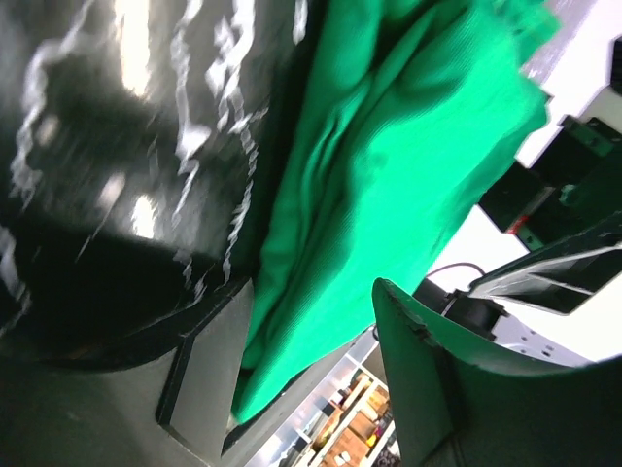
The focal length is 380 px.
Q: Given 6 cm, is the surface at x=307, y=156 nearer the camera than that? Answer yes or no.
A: no
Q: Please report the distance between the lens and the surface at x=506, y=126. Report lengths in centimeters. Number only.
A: 17
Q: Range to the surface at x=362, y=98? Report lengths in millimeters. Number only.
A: 106
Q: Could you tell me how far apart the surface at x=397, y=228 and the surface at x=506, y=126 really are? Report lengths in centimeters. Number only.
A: 7
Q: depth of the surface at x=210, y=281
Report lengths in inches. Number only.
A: 5
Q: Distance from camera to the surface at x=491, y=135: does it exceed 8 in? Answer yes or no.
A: no
